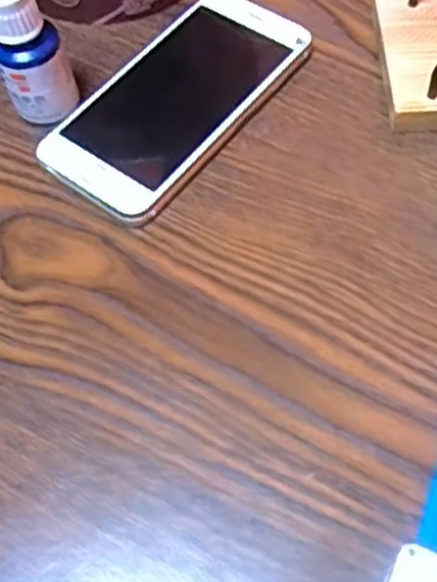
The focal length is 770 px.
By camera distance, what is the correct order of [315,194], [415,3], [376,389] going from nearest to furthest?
[376,389] → [315,194] → [415,3]

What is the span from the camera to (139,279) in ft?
1.077

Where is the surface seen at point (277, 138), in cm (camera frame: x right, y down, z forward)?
(2.8, -7.1, 35.6)

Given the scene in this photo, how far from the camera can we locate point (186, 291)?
32.3 centimetres

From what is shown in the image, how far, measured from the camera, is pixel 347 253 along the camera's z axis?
32.2 cm

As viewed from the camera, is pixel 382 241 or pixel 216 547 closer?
pixel 216 547

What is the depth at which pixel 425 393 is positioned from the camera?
291mm

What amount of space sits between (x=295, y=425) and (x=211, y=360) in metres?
0.043

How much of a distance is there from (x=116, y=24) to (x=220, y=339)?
0.189 meters

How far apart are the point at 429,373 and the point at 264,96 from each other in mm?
154

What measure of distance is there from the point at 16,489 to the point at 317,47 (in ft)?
0.811

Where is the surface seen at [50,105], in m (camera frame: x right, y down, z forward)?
(-0.077, -0.086, 0.358)

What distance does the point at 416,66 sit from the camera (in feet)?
1.164

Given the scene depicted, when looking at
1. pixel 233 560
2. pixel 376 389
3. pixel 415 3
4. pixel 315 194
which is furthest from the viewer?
pixel 415 3

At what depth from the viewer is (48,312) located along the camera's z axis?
1.055ft

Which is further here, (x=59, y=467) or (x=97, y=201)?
(x=97, y=201)

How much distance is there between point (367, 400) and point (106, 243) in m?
0.131

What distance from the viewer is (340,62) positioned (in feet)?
1.234

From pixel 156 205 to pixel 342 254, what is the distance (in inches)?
3.33

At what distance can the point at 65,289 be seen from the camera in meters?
0.326

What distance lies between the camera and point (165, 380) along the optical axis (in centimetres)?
30.5

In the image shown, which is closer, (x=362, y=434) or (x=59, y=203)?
(x=362, y=434)

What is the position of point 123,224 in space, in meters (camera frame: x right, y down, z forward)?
(-0.041, -0.029, 0.339)
